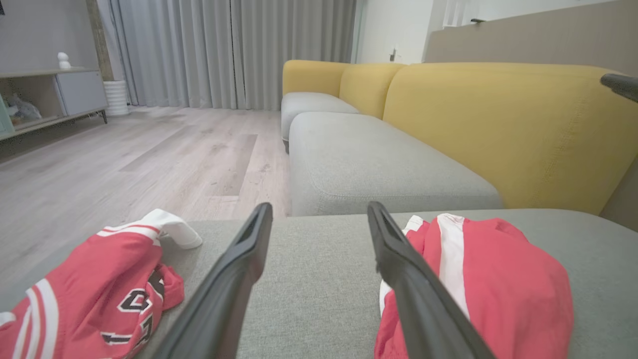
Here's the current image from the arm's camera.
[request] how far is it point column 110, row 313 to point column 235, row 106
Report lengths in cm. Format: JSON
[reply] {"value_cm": 357}
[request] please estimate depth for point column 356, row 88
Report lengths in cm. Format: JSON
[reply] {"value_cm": 208}
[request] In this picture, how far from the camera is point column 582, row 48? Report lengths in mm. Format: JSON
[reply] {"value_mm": 768}
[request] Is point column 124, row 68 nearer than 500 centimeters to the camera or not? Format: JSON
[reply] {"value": true}
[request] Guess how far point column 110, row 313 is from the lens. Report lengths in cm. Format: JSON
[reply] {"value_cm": 20}
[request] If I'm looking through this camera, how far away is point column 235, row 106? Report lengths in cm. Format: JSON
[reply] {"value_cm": 338}
